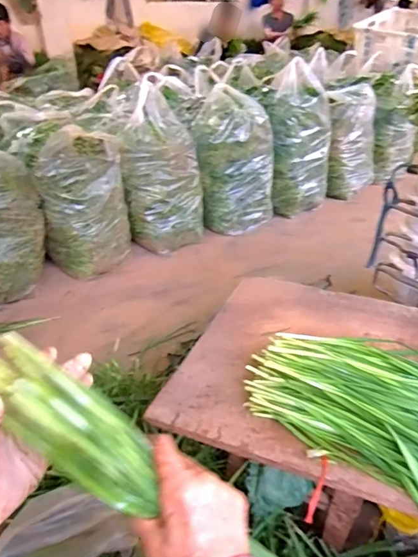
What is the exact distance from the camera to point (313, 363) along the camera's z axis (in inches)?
22.45

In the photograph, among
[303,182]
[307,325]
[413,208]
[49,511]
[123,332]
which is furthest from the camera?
[303,182]

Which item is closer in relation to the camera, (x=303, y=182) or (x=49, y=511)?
(x=49, y=511)

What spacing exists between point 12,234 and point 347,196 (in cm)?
154.0

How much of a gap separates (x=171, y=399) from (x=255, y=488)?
198 millimetres

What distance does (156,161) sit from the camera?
1589 millimetres

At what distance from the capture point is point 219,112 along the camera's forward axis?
1.662m

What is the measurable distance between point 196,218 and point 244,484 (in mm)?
1198

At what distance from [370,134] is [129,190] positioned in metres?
1.251

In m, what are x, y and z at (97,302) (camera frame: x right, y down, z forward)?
(-0.375, 0.080, 1.483)

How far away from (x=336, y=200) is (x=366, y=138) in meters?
0.318

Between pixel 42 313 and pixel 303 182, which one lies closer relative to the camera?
pixel 42 313

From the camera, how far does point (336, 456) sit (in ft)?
1.748

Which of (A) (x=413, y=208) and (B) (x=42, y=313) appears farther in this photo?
(B) (x=42, y=313)

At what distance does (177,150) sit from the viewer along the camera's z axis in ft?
5.351

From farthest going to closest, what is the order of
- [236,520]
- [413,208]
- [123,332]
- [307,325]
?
1. [123,332]
2. [413,208]
3. [307,325]
4. [236,520]

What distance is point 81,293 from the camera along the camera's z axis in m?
1.525

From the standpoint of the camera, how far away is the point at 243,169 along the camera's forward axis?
173.8cm

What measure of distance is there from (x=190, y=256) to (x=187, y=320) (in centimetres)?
44.8

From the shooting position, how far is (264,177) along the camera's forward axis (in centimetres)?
179.6

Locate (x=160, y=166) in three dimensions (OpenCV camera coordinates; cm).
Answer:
(-17.6, -40.9, 160.6)

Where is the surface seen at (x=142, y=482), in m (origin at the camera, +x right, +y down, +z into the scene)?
(-0.052, 0.162, 0.348)

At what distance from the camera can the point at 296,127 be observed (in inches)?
71.95
